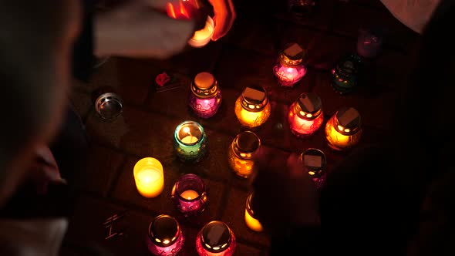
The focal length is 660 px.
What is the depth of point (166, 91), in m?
1.61
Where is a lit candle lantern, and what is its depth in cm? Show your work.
Pixel: (205, 96)
Endpoints: (204, 72), (205, 117)
Apparent span = √((205 − 204)² + (117 − 72)²) = 45 px
True span ≈ 10.4 cm
Distance = focal length × true span ÷ apparent span = 660 × 10.4 ÷ 45 = 152.5 cm
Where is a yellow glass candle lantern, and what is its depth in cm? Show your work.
Pixel: (243, 153)
Endpoints: (238, 175), (248, 131)
Apparent span = √((248 − 238)² + (175 − 131)²) = 45 px
True span ≈ 9.9 cm
Distance = focal length × true span ÷ apparent span = 660 × 9.9 ÷ 45 = 145.2 cm
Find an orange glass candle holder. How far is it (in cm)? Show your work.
Pixel: (305, 115)
Endpoints: (299, 136), (312, 93)
Apparent span = √((312 − 299)² + (136 − 93)²) = 45 px
True span ≈ 10.2 cm
Distance = focal length × true span ÷ apparent span = 660 × 10.2 ÷ 45 = 149.6 cm
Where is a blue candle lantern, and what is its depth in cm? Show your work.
Pixel: (190, 141)
Endpoints: (187, 121), (192, 161)
Apparent span = √((192 − 187)² + (161 − 121)²) = 40 px
True span ≈ 9.0 cm
Distance = focal length × true span ÷ apparent span = 660 × 9.0 ÷ 40 = 148.5 cm
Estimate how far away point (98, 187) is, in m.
1.49
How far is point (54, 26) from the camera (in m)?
0.81
